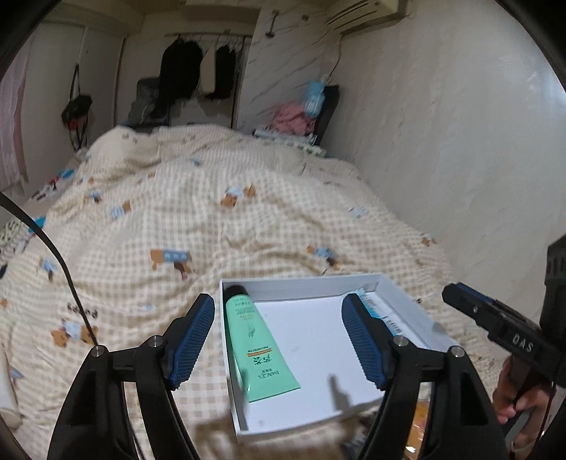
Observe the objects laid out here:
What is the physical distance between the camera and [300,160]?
0.915m

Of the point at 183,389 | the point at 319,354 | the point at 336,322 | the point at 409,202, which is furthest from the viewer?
the point at 409,202

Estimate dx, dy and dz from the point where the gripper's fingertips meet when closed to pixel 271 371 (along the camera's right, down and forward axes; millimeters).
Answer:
(-5, 91, 54)

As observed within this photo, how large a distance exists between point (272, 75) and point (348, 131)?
39.10 inches

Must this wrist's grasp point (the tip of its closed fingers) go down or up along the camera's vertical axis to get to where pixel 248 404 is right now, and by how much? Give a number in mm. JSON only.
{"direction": "down", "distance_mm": 110}

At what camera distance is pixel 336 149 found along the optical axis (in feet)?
4.460

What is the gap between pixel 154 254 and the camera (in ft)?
0.990

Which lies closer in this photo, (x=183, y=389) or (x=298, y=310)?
(x=183, y=389)

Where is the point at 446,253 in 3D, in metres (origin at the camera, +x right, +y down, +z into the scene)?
(0.573, 0.041, 0.575)

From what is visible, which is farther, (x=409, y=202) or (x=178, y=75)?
(x=178, y=75)

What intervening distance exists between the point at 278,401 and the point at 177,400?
0.097 meters

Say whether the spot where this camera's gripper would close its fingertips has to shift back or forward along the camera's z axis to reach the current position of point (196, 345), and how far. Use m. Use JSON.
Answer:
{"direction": "back", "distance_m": 0.047}

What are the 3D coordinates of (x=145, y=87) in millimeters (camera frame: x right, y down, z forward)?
(-1442, -1688, 1589)

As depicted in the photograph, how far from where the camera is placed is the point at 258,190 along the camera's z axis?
441mm

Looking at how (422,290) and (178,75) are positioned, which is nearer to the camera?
(422,290)

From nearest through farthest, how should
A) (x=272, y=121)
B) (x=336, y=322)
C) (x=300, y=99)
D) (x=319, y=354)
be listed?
(x=319, y=354) → (x=336, y=322) → (x=272, y=121) → (x=300, y=99)

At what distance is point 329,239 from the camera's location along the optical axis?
0.387 meters

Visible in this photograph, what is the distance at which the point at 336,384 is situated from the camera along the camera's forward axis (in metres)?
0.184

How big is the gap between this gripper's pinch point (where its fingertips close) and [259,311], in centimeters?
13.3

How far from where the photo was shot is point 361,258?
38.0 centimetres

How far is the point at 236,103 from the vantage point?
1782 millimetres

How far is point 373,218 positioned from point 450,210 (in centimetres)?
35.7

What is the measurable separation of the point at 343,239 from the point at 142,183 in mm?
543

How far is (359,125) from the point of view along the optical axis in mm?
1077

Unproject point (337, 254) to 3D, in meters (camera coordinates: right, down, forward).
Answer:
(0.108, 0.023, 0.381)

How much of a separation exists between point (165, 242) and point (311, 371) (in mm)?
287

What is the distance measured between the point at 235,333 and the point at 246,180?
327 millimetres
